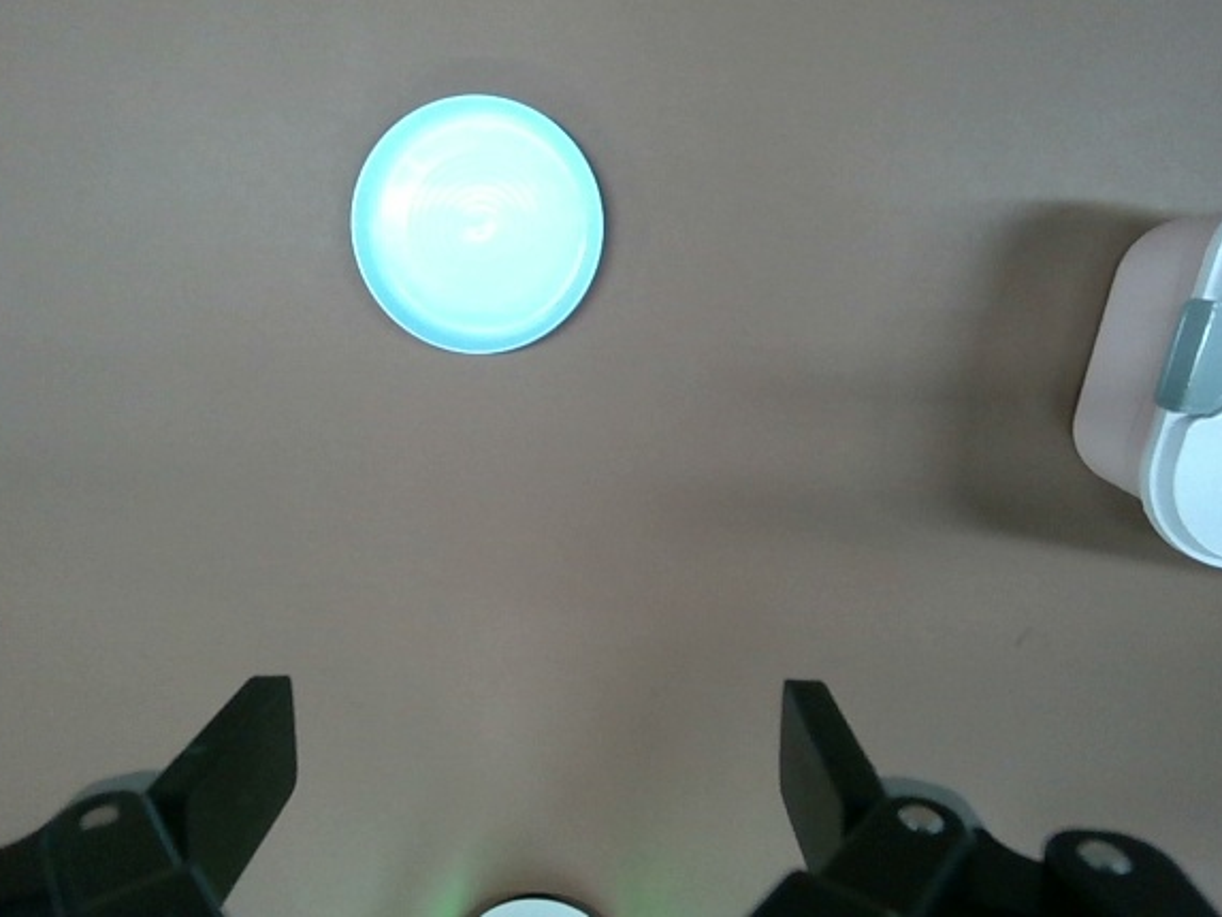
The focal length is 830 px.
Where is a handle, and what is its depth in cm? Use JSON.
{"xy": [1203, 406], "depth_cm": 47.0}
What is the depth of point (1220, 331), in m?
0.462
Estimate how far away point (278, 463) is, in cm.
65.8
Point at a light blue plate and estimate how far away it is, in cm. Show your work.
Position in the image: (478, 222)
Endpoints: (477, 94), (477, 352)
Apparent size = 352 - 94 = 258 px
Actual size: about 18.6 cm
Depth = focal length * actual size / apparent size = 830 * 18.6 / 258 = 59.8 cm
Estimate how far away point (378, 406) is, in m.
0.647
